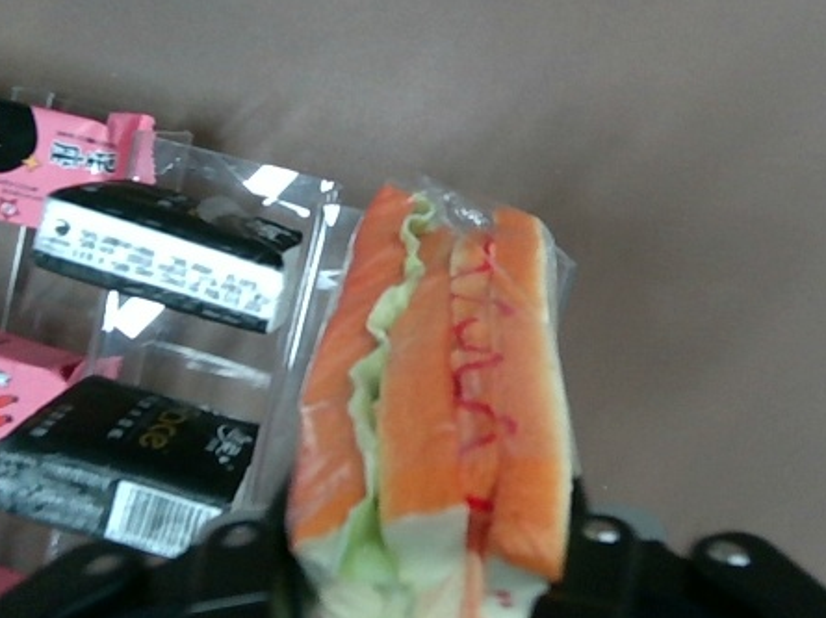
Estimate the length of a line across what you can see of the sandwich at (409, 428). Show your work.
Real span ≈ 4.7 cm
Edges: (301, 415), (570, 448)
Span in the image = √((570 - 301)² + (448 - 415)²) = 271 px
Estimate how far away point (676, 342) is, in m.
0.37
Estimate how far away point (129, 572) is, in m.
0.10
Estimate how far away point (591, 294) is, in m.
0.36
